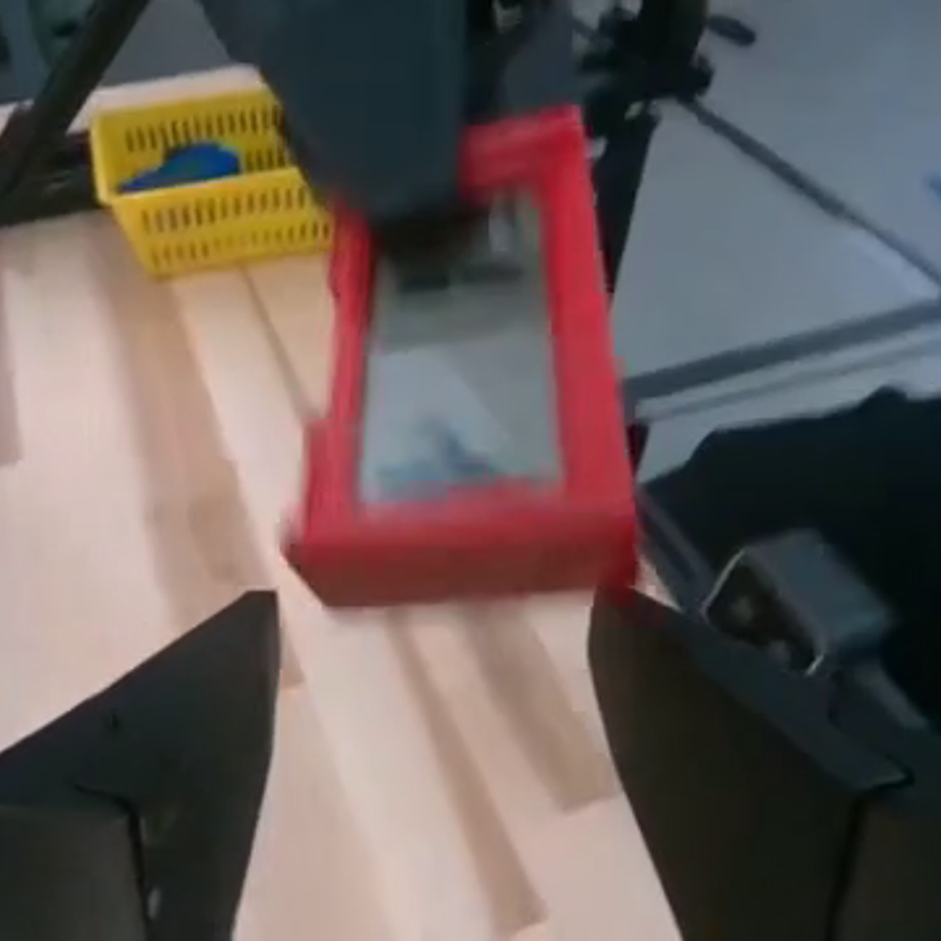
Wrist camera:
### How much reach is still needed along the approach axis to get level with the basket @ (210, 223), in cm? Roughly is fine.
Approx. 39 centimeters.

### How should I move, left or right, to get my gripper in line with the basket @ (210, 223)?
From what I can see, left.

